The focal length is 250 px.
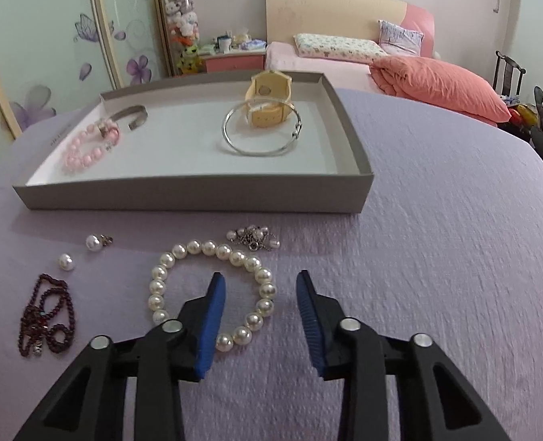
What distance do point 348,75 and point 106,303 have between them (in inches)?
57.53

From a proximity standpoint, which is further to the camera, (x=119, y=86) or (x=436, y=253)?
(x=119, y=86)

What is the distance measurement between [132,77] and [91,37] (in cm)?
49.5

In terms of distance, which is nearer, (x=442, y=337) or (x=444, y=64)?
(x=442, y=337)

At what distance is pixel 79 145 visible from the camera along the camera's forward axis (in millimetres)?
229

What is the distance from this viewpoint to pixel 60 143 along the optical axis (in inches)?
8.33

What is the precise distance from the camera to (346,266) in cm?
14.1

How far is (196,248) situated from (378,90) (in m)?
1.305

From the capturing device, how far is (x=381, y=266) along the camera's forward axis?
5.54 inches

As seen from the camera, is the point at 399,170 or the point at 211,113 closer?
the point at 399,170

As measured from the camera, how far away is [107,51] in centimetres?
94.1

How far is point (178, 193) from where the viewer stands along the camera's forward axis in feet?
0.493

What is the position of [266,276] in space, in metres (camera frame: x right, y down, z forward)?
(-0.003, 0.030, 0.131)

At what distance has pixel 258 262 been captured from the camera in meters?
0.137

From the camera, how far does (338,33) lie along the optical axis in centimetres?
152.7

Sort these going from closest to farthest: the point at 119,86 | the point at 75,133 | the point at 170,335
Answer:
the point at 170,335 → the point at 75,133 → the point at 119,86

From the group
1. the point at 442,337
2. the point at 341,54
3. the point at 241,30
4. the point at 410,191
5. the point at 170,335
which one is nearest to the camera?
the point at 170,335

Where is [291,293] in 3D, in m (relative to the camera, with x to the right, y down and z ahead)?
(0.011, 0.040, 0.132)

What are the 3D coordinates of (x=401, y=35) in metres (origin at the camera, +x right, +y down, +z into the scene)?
(1.069, -1.466, 1.364)

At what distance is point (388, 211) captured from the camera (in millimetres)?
169

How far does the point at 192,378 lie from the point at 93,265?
0.410 feet

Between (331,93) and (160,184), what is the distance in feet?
0.654

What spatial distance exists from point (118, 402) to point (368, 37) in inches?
91.18
